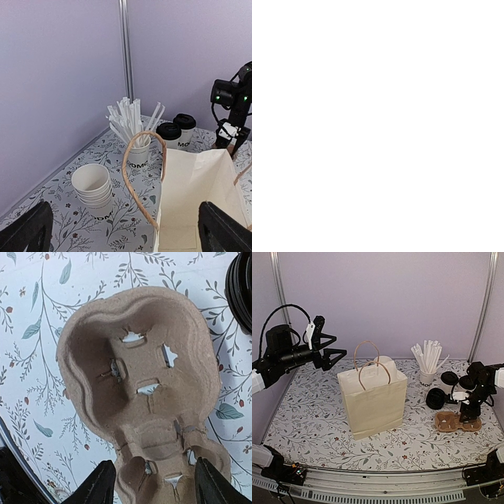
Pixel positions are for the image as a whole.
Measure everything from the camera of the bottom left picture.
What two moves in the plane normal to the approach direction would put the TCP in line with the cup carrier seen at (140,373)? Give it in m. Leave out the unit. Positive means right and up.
-0.011, 0.023

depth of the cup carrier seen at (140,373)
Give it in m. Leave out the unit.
0.157

